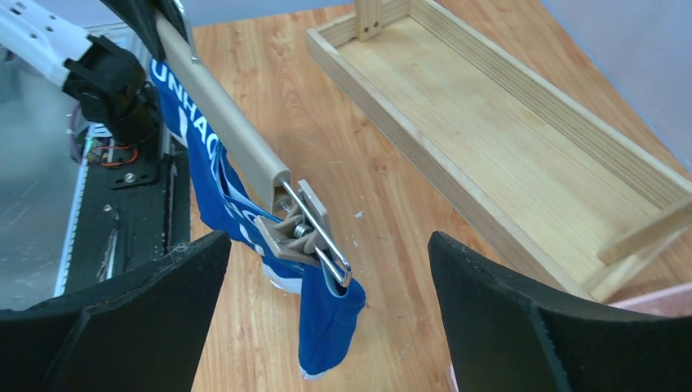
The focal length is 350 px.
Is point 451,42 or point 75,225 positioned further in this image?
point 451,42

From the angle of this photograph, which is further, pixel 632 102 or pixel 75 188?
pixel 632 102

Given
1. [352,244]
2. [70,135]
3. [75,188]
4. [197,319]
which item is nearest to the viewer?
[197,319]

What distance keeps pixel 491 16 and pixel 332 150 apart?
0.451m

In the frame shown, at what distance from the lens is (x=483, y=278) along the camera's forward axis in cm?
9.3

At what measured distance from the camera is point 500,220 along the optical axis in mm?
409

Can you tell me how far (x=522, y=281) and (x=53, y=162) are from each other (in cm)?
66.1

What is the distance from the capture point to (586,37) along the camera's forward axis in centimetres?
62.3

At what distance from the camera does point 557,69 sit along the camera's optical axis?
24.03 inches

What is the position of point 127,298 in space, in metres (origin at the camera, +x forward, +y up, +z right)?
(0.079, -0.024, -0.049)

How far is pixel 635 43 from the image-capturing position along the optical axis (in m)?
0.538

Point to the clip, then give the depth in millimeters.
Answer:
[306,233], 152 millimeters

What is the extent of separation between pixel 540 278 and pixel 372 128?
0.308 meters

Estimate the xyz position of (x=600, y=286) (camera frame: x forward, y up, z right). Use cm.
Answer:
(36.9, -9.8, 27.4)

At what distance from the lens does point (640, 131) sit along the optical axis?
0.537 metres

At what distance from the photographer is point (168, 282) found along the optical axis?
0.097 m

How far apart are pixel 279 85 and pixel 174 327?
0.555m

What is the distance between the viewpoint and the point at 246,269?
43.9 cm
